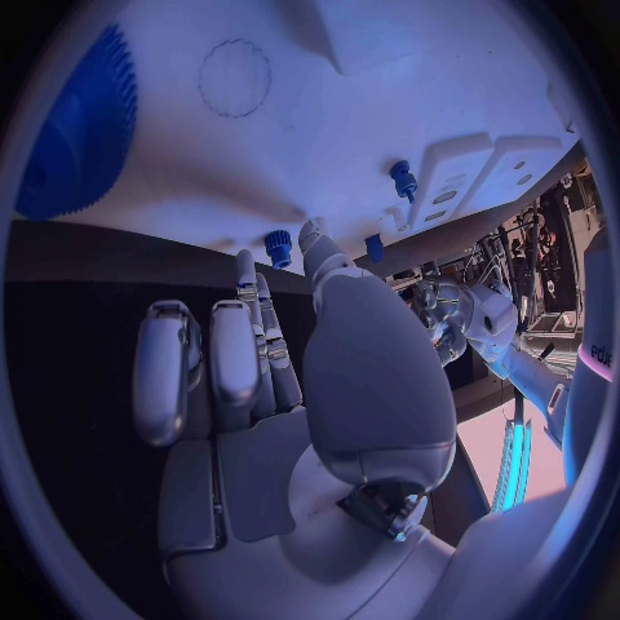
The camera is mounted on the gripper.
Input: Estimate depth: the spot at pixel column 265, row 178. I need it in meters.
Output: 0.080m
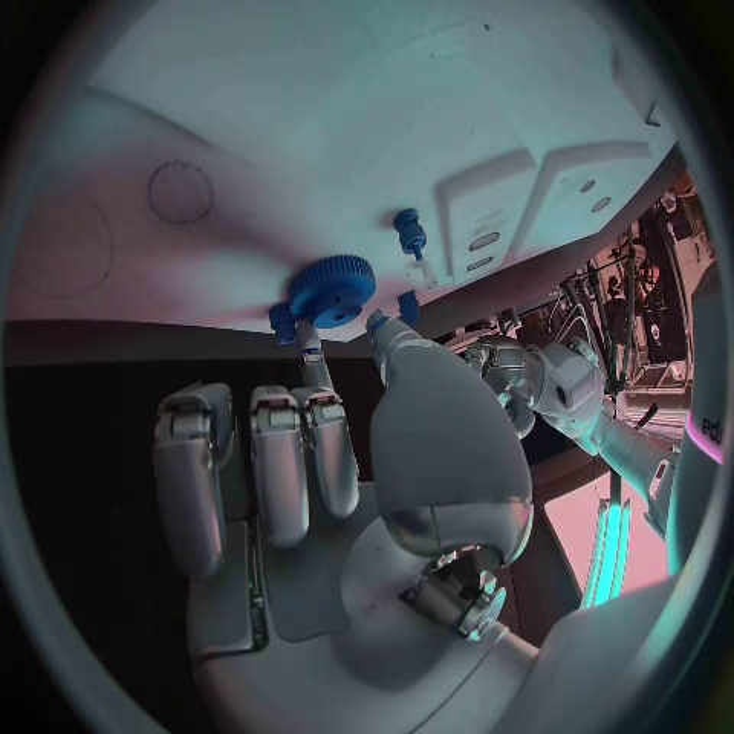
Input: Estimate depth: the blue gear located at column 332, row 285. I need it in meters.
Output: 0.120m
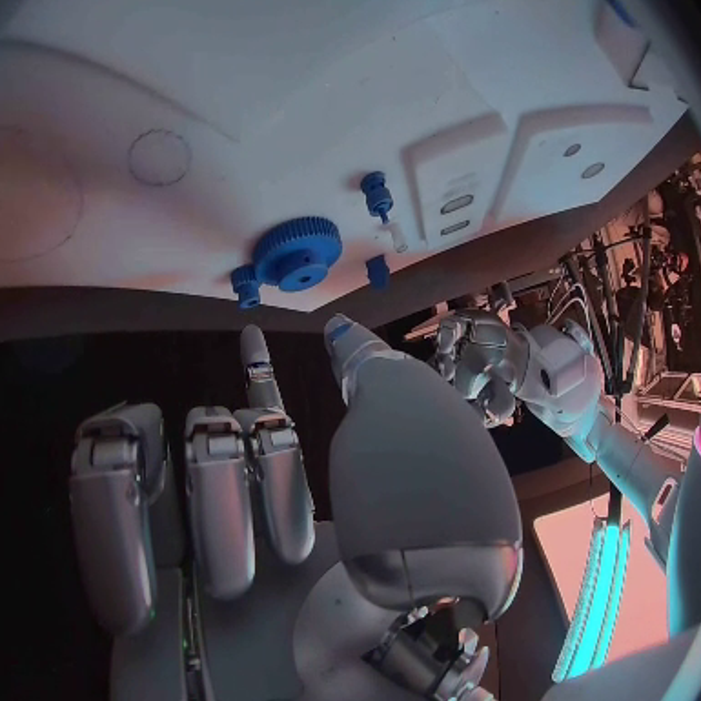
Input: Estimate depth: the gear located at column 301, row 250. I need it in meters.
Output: 0.145m
